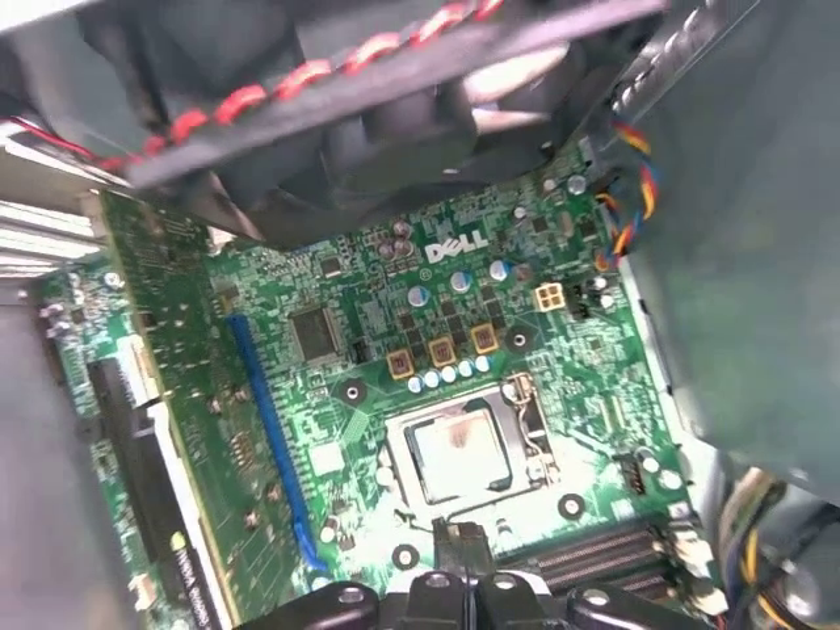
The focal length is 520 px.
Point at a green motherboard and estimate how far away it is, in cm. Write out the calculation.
Pixel: (448, 360)
Edge pixels: (168, 408), (630, 305)
Apparent span = √((630 − 168)² + (408 − 305)²) = 473 px
Physical span ≈ 18.1 cm
Distance from the camera = focal length × physical span / apparent span = 520 × 18.1 / 473 = 19.9 cm
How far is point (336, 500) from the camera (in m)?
0.225
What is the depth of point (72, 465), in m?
0.223
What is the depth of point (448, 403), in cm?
21.9
